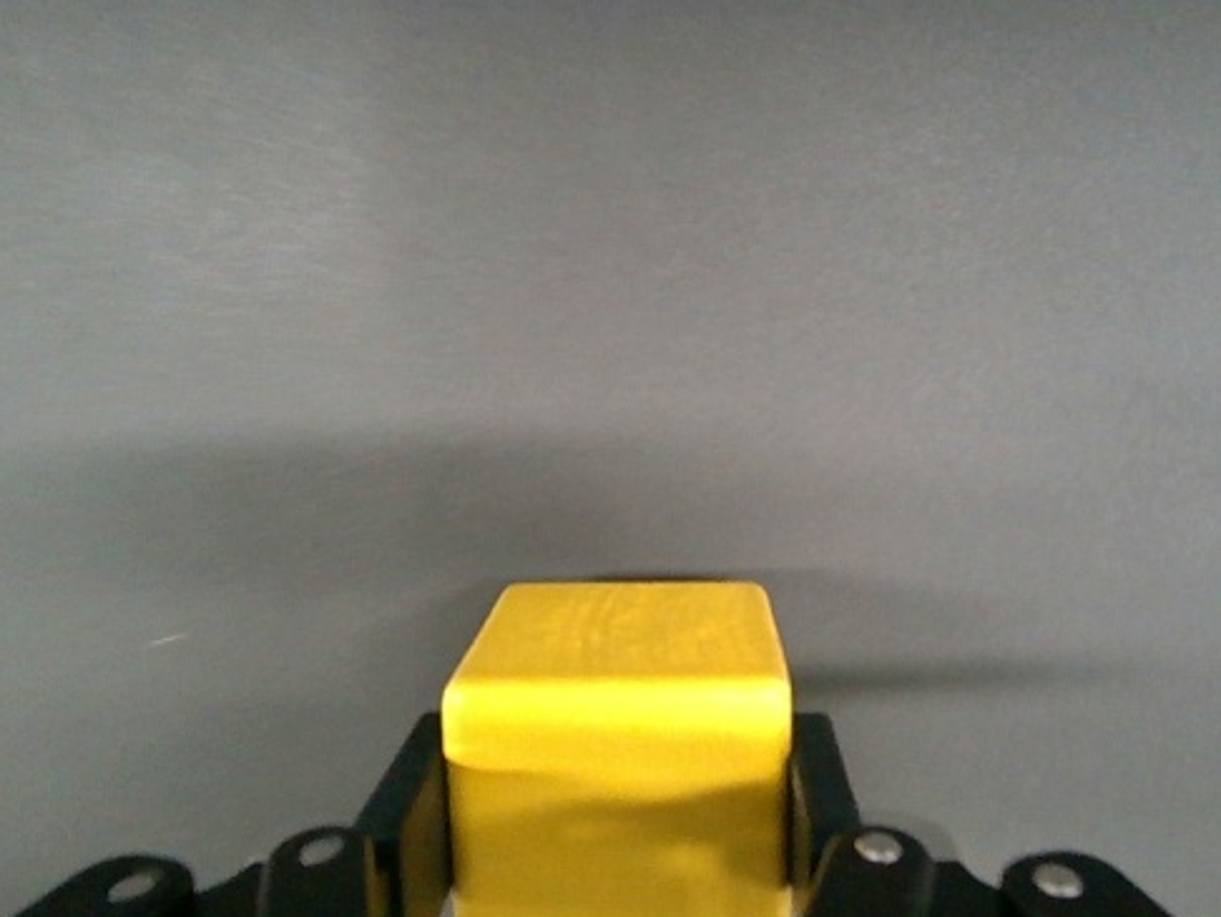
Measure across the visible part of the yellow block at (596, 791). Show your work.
Actual size: about 4.9 cm
Edges: (450, 791), (785, 791)
Size in pixels = 785 - 450 = 335 px
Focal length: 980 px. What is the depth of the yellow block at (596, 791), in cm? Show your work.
Depth = focal length * actual size / size in pixels = 980 * 4.9 / 335 = 14.3 cm
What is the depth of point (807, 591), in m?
0.20
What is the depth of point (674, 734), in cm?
14.0
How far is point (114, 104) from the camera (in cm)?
19.1
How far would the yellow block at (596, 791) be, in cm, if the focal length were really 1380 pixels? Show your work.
Depth = focal length * actual size / size in pixels = 1380 * 4.9 / 335 = 20.2 cm
